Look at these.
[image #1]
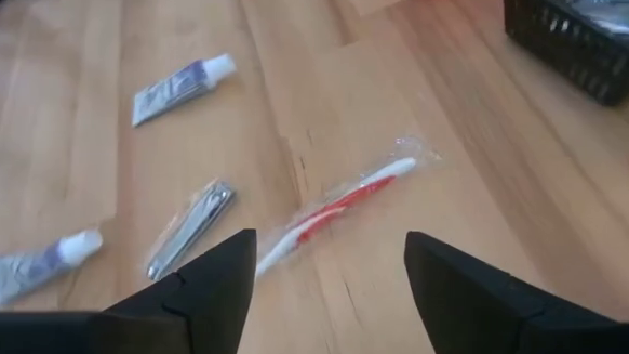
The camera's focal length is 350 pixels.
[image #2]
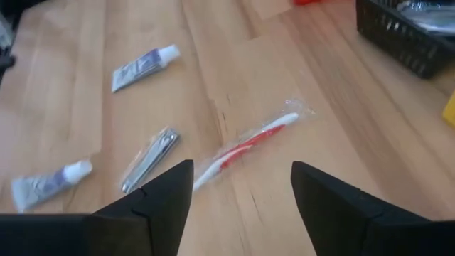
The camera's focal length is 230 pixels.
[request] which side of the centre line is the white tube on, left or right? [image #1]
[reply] left
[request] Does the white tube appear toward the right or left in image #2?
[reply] left
